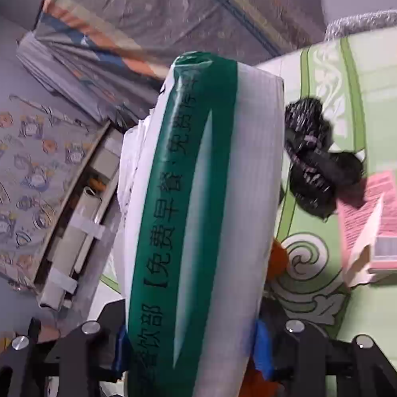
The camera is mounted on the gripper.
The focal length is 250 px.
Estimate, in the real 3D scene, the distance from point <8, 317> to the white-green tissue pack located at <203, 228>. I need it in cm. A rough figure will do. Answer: 273cm
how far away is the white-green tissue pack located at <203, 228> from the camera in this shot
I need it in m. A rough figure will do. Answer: 0.08m
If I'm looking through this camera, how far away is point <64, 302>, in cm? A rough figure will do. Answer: 194cm
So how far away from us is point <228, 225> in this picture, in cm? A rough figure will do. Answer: 8cm
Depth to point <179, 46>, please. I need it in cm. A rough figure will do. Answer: 135cm
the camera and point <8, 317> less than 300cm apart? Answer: yes
